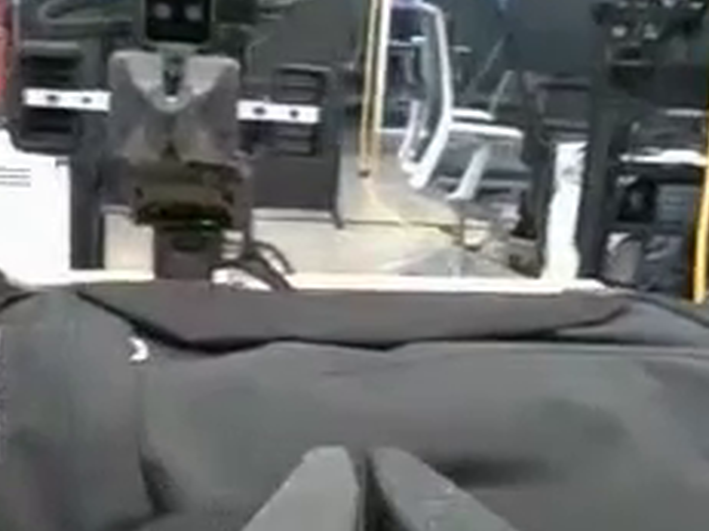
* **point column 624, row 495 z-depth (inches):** 11
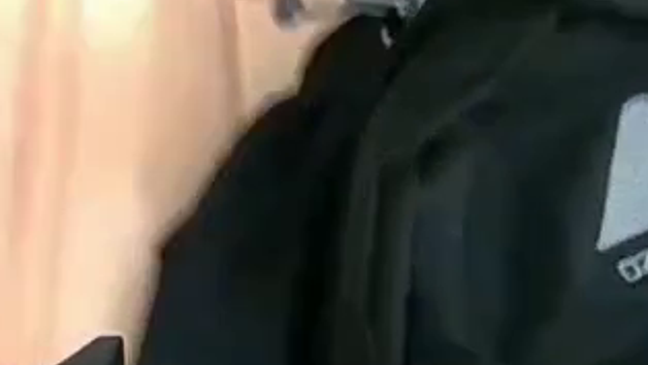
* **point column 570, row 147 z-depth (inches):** 9
